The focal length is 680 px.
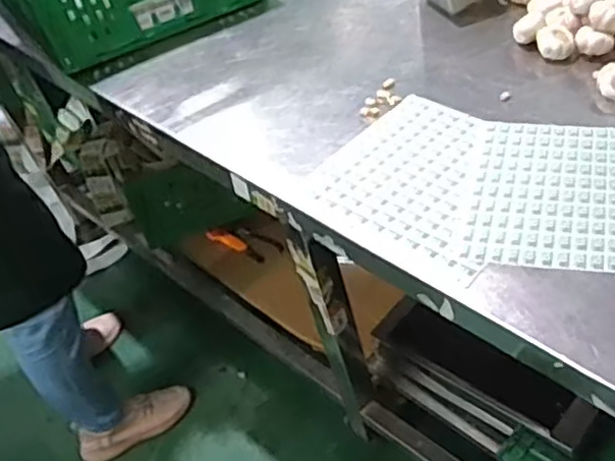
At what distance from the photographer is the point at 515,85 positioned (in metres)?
1.019

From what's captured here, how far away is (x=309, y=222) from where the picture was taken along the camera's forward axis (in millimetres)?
941

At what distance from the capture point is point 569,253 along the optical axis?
0.764 m

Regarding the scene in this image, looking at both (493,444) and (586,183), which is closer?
(586,183)

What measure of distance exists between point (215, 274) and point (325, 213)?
0.847 m

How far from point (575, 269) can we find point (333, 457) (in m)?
0.916

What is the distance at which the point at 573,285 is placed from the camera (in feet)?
2.412

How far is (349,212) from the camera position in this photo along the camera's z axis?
902mm

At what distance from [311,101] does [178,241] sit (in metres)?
0.734

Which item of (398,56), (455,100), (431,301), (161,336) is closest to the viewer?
(431,301)

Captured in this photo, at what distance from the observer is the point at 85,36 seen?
4.086ft

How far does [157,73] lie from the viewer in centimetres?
126.3

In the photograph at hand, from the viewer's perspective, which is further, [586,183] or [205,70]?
[205,70]

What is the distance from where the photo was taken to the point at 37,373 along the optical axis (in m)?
1.432

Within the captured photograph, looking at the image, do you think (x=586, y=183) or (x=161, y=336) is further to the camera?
(x=161, y=336)

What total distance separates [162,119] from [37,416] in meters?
0.919

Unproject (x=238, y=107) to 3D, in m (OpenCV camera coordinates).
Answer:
(-0.103, -0.198, 1.151)

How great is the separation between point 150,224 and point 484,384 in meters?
0.857

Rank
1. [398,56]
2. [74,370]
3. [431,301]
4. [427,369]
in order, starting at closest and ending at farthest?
[431,301], [398,56], [427,369], [74,370]

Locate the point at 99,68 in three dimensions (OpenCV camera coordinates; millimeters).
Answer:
(-342, -275, 1272)

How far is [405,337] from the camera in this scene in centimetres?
133.2

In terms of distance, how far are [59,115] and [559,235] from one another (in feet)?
5.083

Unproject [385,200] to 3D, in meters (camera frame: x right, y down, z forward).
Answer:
(0.105, -0.039, 0.902)
